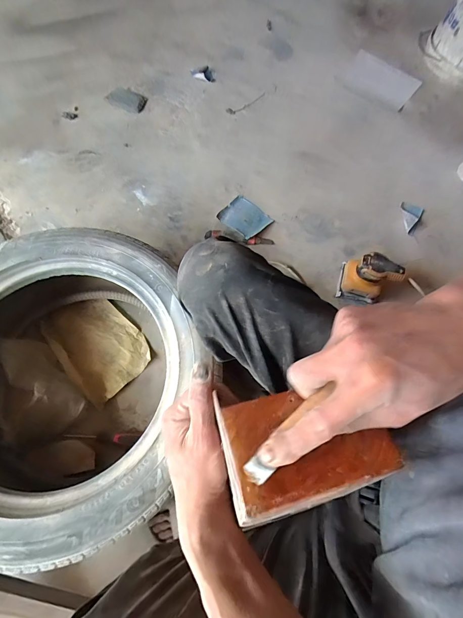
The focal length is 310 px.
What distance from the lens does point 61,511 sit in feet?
1.563

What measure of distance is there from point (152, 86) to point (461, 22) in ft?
3.638

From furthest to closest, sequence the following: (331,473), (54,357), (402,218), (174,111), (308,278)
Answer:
(174,111) > (402,218) > (308,278) > (54,357) > (331,473)

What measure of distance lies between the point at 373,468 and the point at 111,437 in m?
0.622

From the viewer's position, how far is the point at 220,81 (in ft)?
3.649

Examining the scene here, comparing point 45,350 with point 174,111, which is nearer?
point 45,350

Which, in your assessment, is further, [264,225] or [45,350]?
[264,225]

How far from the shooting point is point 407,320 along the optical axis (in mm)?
209

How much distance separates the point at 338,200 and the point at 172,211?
55.5 centimetres

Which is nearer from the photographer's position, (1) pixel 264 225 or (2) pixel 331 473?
(2) pixel 331 473

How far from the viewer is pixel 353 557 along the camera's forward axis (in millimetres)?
328

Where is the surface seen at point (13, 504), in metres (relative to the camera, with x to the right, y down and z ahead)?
(-0.344, 0.309, 0.484)

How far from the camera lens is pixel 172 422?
27.4cm

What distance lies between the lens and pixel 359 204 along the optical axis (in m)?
1.053

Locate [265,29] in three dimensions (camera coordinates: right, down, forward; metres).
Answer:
(0.131, -1.088, 1.194)

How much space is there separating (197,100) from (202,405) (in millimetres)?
1161

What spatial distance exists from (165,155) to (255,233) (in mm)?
423

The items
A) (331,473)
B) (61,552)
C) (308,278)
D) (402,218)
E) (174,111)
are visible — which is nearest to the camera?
(331,473)

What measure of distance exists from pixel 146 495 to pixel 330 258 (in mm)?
753

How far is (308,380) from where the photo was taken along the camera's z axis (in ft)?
0.724

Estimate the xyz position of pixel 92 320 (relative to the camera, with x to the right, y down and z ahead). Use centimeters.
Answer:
(-35.5, 2.9, 78.6)

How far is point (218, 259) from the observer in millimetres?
333

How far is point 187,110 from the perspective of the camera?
106.0 centimetres
